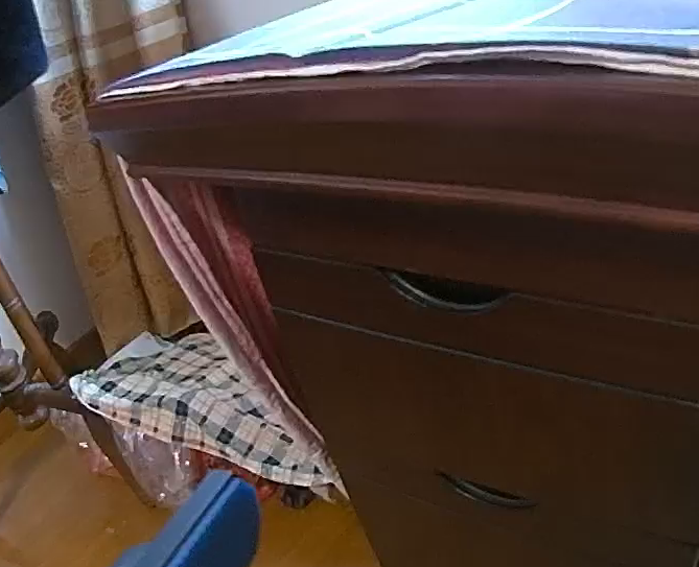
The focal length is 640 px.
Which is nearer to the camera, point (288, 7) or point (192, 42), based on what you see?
point (288, 7)

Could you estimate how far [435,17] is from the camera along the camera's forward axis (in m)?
0.303

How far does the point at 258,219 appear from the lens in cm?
39.4

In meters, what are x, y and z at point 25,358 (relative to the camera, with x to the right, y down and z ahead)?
(-0.643, 0.137, 1.131)

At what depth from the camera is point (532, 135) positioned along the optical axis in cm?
20.3

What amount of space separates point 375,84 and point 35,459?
4.689 feet

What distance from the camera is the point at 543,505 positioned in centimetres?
37.7

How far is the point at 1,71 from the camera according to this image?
814 millimetres

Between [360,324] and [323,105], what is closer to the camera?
[323,105]

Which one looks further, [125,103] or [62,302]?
[62,302]

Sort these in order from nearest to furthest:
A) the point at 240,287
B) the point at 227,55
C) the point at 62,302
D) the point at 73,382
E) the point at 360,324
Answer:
the point at 227,55 < the point at 360,324 < the point at 240,287 < the point at 73,382 < the point at 62,302

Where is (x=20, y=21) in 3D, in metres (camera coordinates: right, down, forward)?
(-0.504, -0.367, 0.791)

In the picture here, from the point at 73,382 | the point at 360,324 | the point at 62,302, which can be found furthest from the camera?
the point at 62,302

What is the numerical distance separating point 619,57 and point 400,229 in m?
0.164

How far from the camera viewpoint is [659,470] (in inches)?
11.71

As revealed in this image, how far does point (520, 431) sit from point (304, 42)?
24.1cm

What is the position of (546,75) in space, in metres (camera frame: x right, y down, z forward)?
(0.059, -0.066, 0.186)

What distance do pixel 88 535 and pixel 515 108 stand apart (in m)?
1.193

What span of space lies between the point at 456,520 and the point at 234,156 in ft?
1.007

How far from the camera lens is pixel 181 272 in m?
0.477

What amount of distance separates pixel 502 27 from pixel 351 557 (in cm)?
85.7

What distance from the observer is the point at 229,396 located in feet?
3.342

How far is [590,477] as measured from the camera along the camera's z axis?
333 mm
